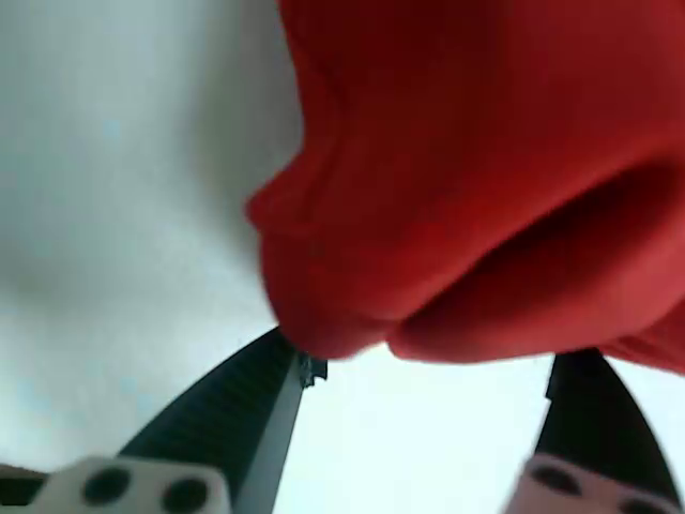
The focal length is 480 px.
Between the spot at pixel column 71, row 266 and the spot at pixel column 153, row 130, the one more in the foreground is the spot at pixel column 153, row 130.
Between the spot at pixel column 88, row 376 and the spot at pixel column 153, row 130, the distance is 3.5in.
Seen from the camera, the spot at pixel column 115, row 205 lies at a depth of 4.6in.
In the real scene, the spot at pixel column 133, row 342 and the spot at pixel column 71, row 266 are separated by 1.1in, point to point.
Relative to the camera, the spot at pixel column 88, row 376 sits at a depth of 6.0in.
